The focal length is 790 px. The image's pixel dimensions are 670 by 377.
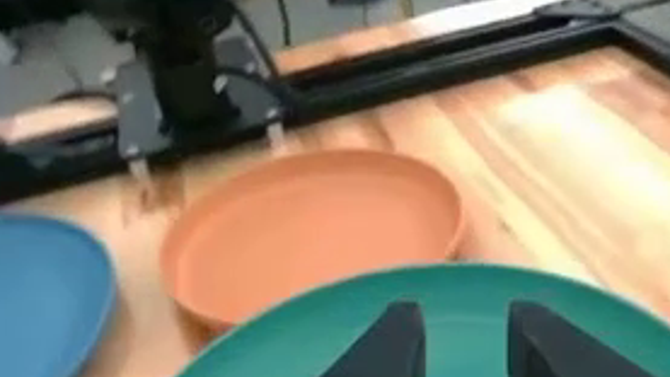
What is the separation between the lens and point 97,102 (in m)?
0.746

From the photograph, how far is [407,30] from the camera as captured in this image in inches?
31.05

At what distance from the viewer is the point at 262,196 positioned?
555mm

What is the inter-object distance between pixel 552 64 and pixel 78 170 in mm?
397

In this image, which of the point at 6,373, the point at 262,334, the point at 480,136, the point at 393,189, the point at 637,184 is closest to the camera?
the point at 262,334

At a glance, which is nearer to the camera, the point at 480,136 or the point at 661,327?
the point at 661,327

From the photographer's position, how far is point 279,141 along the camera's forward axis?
619mm

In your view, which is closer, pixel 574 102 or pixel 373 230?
pixel 373 230

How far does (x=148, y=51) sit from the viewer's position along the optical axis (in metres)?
0.602

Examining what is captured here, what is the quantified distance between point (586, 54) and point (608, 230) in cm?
26.3

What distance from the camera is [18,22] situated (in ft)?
3.209

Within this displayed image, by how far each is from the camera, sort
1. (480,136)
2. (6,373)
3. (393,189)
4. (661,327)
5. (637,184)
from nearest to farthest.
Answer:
(661,327), (6,373), (637,184), (393,189), (480,136)

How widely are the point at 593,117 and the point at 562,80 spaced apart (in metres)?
0.070

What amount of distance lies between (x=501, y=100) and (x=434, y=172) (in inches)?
5.75

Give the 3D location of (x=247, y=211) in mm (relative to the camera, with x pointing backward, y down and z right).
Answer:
(-542, 16, -58)

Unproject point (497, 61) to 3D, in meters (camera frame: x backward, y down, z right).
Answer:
(-0.663, -0.108, 0.140)

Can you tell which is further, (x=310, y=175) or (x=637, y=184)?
(x=310, y=175)

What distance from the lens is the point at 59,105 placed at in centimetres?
76.0

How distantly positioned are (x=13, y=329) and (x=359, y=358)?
1.406 feet

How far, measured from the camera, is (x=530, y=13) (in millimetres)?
725

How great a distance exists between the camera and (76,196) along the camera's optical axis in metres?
0.604

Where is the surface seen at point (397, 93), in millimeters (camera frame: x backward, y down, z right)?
(-652, -79, 54)
